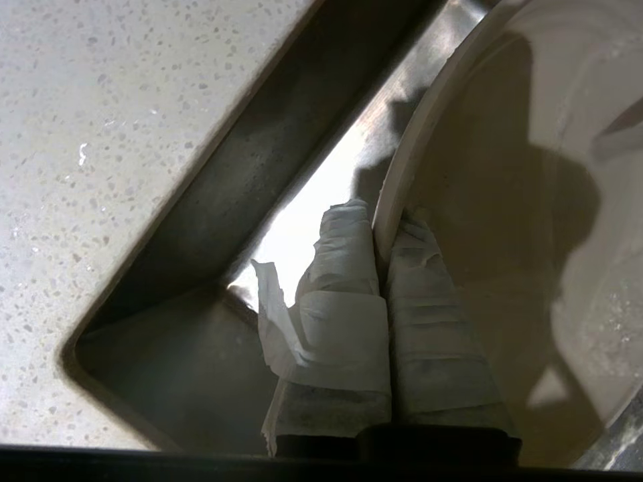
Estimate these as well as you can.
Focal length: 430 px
Please identify which of point (x=112, y=65) and point (x=285, y=163) is nearest the camera.
A: point (x=285, y=163)
B: point (x=112, y=65)
Answer: B
From the camera's point of view, is point (x=116, y=402) more than 40 centimeters away?
A: Yes
B: No
Answer: B
Tell which is farther away: point (x=182, y=59) or point (x=333, y=171).
A: point (x=182, y=59)
B: point (x=333, y=171)
Answer: B
Could you check which is nearer to the camera, point (x=168, y=126) or point (x=298, y=190)?
A: point (x=168, y=126)
B: point (x=298, y=190)
Answer: A
What's the as-the-crow-flies distance from point (x=112, y=65) to point (x=285, y=163)?
A: 28 centimeters
B: 16 centimeters
Answer: B
Could you work out the distance between point (x=182, y=59) and point (x=116, y=402)?
A: 9 centimeters
B: 19 centimeters
Answer: B
Based on this photo, what's the distance between point (x=298, y=190) and point (x=333, y=171)?
A: 4 centimeters
B: 6 centimeters
Answer: A
